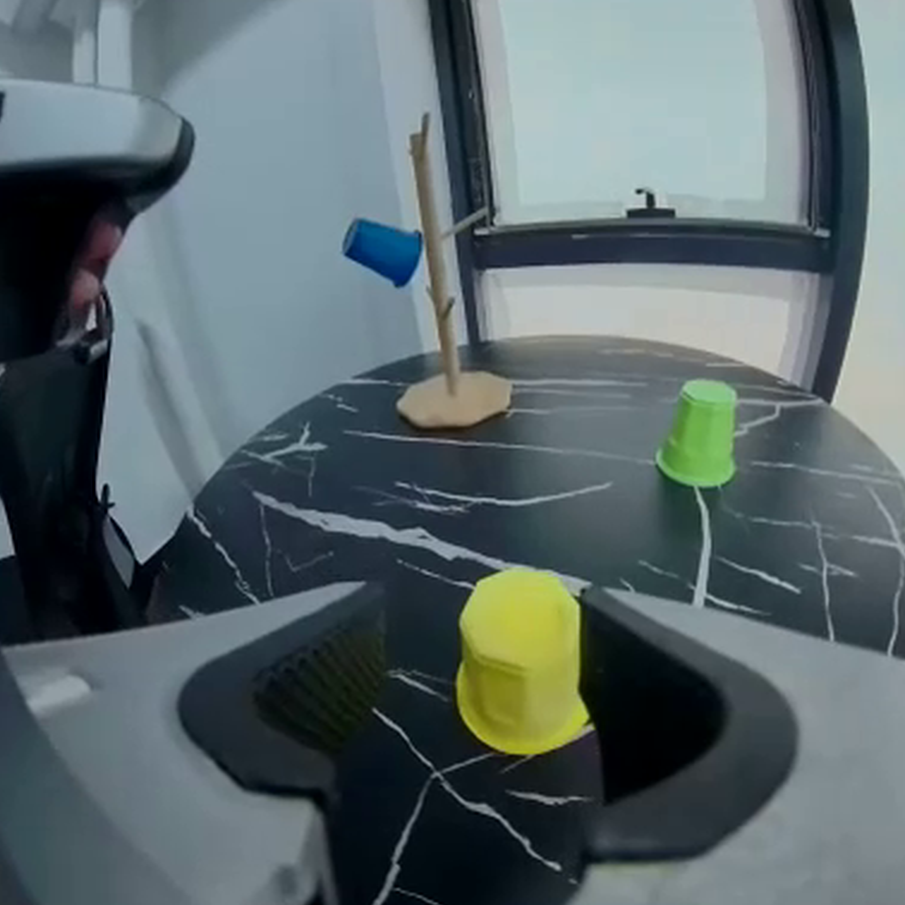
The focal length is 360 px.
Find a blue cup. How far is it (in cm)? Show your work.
Position in the image: (389, 250)
Endpoints: (346, 243), (418, 262)
Size in pixels = √((418 - 346)² + (262 - 243)²) = 74 px
True size ≈ 8.2 cm
Distance from the camera = focal length · true size / size in pixels = 360 · 8.2 / 74 = 39.9 cm
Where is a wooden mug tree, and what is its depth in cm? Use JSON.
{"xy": [458, 398], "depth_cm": 48.7}
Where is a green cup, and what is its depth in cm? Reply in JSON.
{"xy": [697, 453], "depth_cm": 28.5}
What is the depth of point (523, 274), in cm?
93.0
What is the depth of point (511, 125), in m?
0.78
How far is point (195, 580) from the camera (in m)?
0.24
